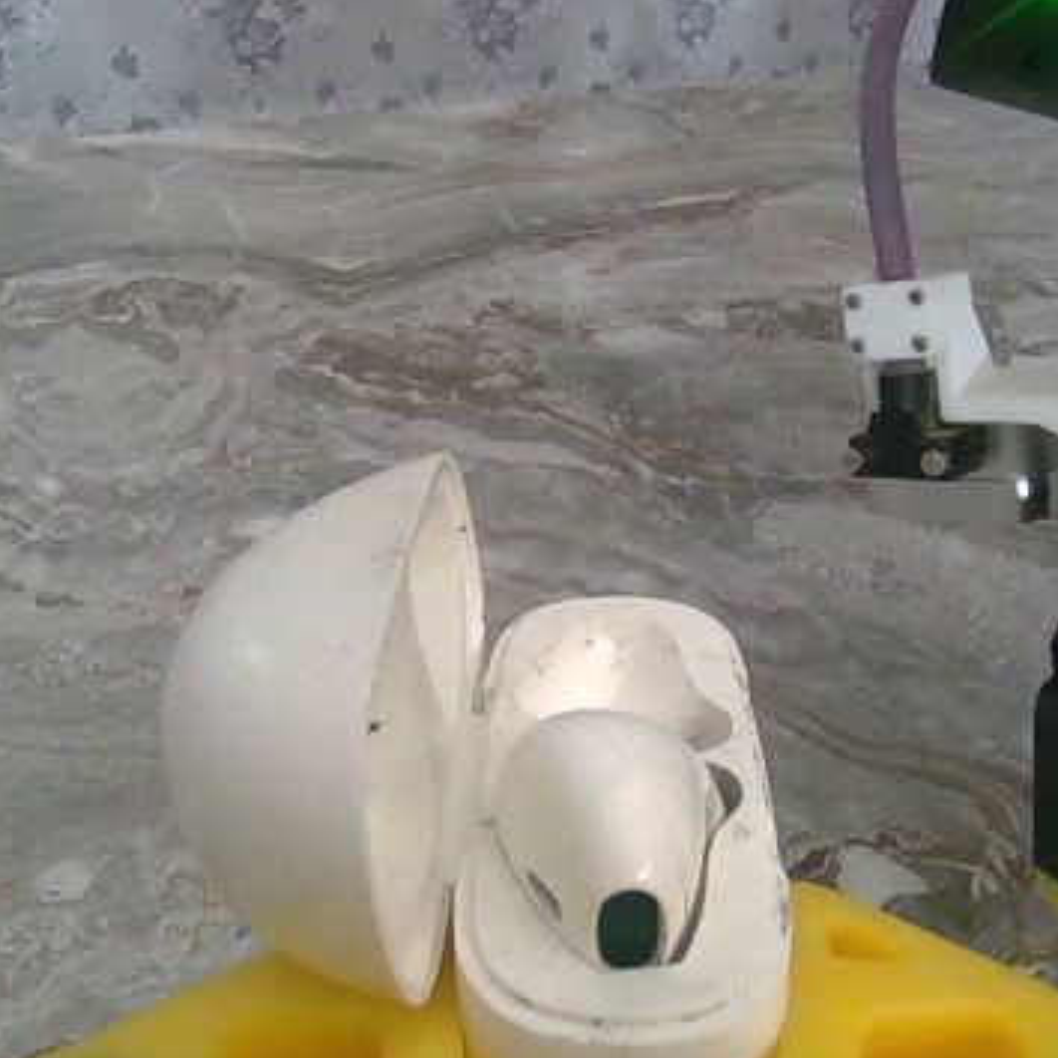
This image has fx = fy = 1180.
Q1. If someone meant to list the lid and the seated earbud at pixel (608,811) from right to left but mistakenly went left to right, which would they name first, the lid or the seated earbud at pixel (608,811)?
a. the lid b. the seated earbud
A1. a

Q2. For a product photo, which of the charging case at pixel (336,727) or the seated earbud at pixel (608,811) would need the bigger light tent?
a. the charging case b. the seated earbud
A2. a

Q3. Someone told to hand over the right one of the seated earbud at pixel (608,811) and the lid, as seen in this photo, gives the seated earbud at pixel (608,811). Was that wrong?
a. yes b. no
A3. b

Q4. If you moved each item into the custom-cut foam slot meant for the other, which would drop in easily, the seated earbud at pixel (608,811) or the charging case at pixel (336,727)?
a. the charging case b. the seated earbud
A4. b

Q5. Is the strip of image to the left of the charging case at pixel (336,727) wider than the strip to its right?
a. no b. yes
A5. a

